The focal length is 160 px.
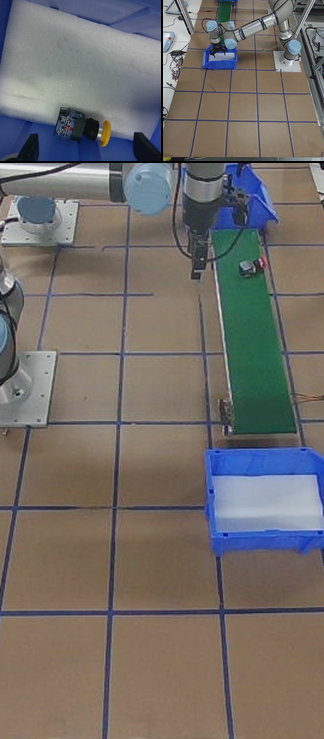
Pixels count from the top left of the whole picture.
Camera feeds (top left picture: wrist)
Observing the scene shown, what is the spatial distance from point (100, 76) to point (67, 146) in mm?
110

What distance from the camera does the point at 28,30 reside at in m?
0.212

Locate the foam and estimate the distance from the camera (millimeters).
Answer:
[82, 67], 229 millimeters

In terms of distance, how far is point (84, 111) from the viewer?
24.5 centimetres

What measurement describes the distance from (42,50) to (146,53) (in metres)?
0.152

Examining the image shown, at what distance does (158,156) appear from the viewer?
111 mm

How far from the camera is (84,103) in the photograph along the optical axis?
24.2 centimetres

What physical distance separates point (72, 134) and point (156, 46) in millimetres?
176

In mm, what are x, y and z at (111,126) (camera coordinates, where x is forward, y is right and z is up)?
(255, 51, -75)

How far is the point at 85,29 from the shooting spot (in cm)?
21.7

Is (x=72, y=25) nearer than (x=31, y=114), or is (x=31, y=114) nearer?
(x=72, y=25)

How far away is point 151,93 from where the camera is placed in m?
0.247

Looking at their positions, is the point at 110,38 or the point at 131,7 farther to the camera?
the point at 110,38

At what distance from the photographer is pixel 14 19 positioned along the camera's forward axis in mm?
207

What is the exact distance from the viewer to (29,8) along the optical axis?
20.5cm

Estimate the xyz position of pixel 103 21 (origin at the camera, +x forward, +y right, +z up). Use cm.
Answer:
(20.0, 2.9, 7.6)

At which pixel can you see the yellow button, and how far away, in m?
(82, 127), 0.216 m

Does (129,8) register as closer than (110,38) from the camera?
Yes

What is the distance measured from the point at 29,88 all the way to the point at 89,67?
0.096 m
